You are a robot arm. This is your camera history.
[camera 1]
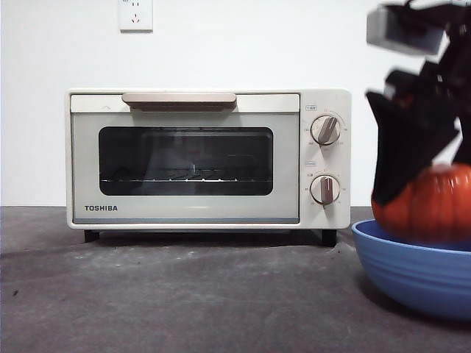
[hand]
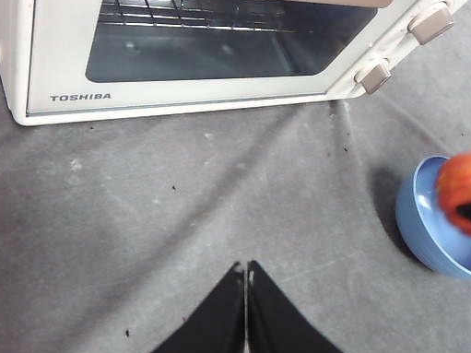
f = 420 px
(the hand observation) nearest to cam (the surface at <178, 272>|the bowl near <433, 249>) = surface at <178, 272>
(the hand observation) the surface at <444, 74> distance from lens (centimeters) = 66.8
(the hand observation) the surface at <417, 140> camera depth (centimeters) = 55.5
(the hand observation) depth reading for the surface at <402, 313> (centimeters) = 41.1
